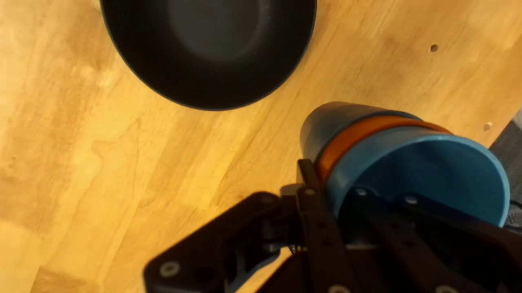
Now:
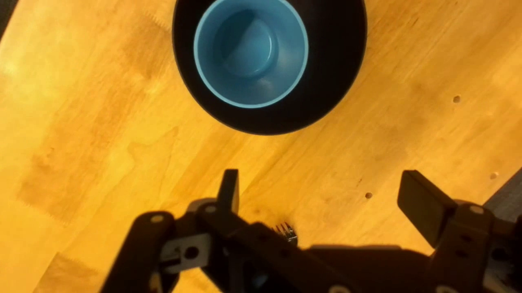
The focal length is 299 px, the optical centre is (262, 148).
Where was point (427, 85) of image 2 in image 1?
[400, 36]
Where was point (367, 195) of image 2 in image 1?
hidden
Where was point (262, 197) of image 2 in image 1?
[243, 181]
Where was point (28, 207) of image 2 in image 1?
[0, 223]
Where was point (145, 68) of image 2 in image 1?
[93, 58]
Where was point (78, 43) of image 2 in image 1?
[17, 42]
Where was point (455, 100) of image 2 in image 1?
[432, 49]
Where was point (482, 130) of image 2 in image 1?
[467, 77]
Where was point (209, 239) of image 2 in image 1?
on the gripper
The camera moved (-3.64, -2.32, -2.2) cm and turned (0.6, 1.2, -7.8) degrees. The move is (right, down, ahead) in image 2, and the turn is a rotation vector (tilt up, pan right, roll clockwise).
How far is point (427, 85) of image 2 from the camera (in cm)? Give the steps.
Match in image 1: (400, 36)
Lens distortion: small
Corrected for the turn = (400, 36) rotated by (-0.6, -1.2, 7.8) degrees = (405, 60)
Parallax in y = 60 - 85 = -25 px
Pixels from centre = 60 - 148 = -88 px
Depth = (focal length * move down - pixels from centre * move ahead) / parallax = (299 * (-2.32) - (-88) * (-2.2)) / (-25) = (-693.68 - 193.6) / (-25) = -887.28 / (-25) = 35.5 cm
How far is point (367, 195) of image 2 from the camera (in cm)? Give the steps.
Match in image 1: hidden, so can't triangulate
Depth by eye: about 40.1 cm
